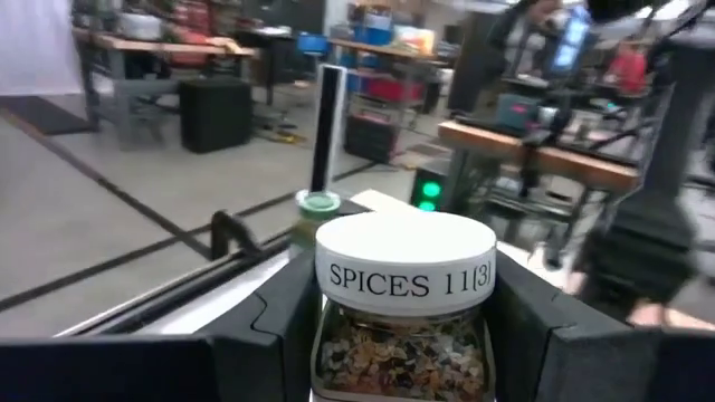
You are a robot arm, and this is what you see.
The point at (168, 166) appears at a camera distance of 273.3 centimeters.
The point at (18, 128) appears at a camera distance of 296.1 centimeters.
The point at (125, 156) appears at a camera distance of 278.3 centimeters.
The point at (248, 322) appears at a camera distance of 7.1 centimeters.
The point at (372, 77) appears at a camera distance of 449.4 centimeters.
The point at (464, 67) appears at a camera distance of 465.2 centimeters.
